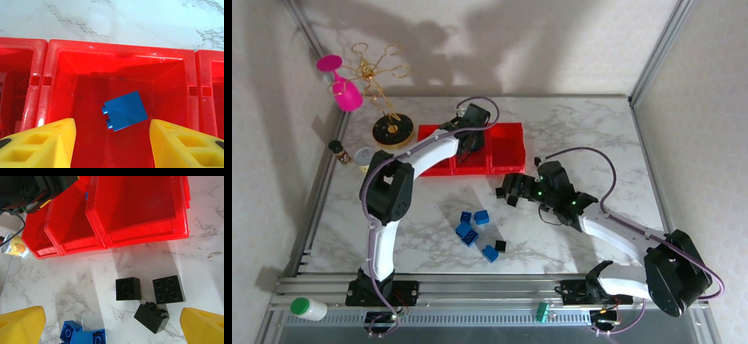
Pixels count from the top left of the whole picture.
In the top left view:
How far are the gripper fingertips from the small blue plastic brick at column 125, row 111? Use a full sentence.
The separation between the fingertips and the small blue plastic brick at column 125, row 111 measures 0.051 metres.
